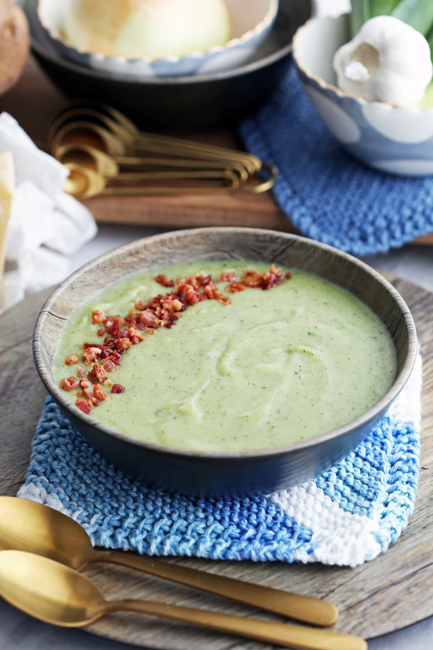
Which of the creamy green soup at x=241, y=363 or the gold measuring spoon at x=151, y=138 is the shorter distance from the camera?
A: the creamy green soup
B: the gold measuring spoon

A: the creamy green soup

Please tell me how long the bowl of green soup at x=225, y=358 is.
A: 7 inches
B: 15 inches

A: 7 inches

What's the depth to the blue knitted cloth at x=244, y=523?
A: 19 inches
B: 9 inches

A: 19 inches

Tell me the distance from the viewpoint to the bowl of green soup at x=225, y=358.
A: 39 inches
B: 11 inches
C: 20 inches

C: 20 inches

